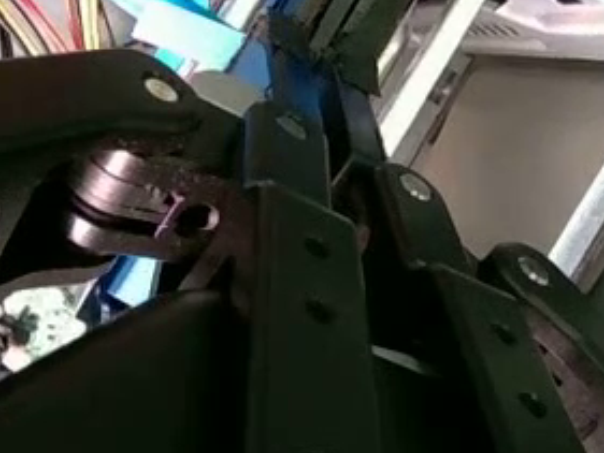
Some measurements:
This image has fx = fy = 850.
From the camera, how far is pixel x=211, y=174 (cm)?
Around 11.6 cm.

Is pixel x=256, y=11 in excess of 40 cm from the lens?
no

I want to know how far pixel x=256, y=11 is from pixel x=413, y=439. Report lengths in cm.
About 11.0 cm, straight-line.

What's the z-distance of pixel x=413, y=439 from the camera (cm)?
Looks like 8.7 cm.

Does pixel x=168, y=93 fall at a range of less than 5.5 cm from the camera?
no

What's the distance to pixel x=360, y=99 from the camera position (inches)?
6.0 in, roughly.

